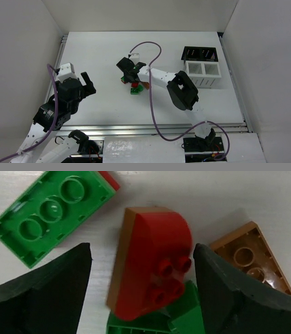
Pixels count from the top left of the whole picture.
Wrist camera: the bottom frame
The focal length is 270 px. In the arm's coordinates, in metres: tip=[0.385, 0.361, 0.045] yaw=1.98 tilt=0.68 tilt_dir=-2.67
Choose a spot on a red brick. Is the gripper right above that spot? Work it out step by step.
Red brick: pixel (156, 259)
Going straight down, the gripper lands at: (141, 250)
Gap right in the image ≈ 0.009 m
Gap up in the image ≈ -0.001 m
Image right, in the arm's axes = (cos(yaw), sin(yaw)) = (cos(1.98), sin(1.98)) = (-0.398, 0.917)
Image up, in the arm's axes = (-sin(yaw), cos(yaw)) = (-0.917, -0.398)
Move = gap right × image right + gap up × image up = 0.009 × (-0.398, 0.917) + (-0.001) × (-0.917, -0.398) = (-0.003, 0.009) m
Target = tip + move = (0.385, 0.361) + (-0.003, 0.009) = (0.382, 0.370) m
Distance to move = √((-0.003)² + 0.009²) = 0.009 m
Lined up (within 0.02 m)? 0.009 < 0.02, so yes
